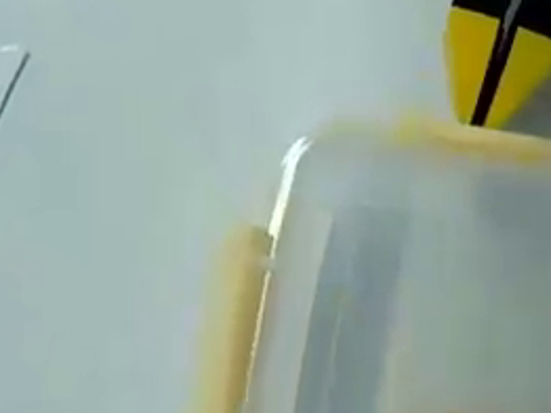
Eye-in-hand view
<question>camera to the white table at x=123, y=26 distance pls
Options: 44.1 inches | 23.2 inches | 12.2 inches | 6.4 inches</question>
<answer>12.2 inches</answer>
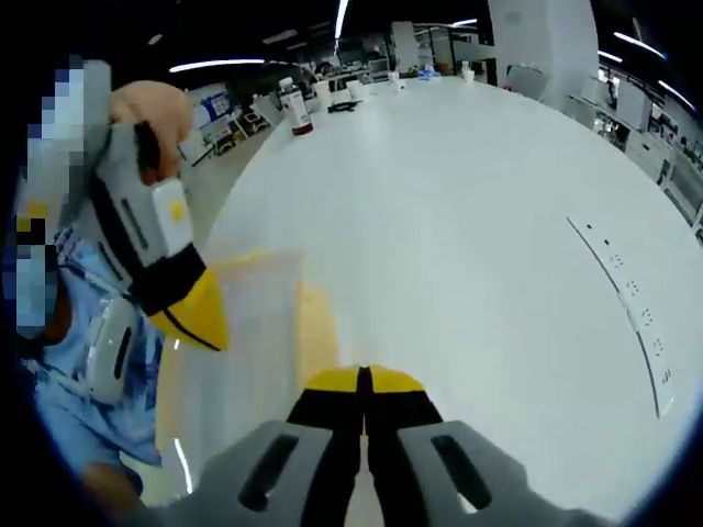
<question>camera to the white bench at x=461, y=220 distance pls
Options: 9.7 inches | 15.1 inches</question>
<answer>9.7 inches</answer>
